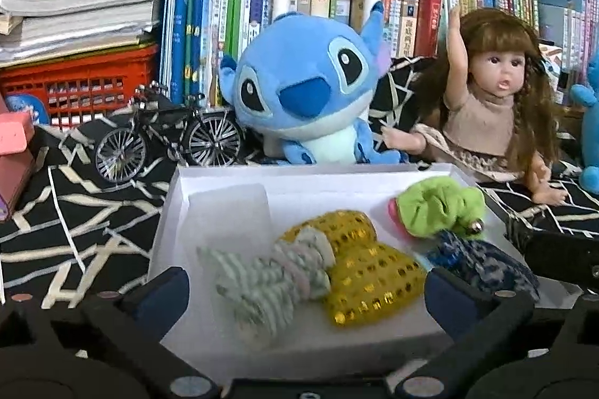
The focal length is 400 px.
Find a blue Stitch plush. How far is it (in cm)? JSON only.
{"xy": [312, 85], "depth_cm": 34.8}
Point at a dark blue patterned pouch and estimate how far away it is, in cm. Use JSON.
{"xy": [482, 261], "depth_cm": 26.1}
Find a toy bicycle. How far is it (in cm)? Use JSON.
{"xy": [168, 139], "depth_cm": 44.1}
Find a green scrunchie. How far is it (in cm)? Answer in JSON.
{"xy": [440, 205], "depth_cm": 31.2}
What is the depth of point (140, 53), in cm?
38.7
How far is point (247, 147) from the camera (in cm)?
49.3
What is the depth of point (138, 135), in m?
0.40
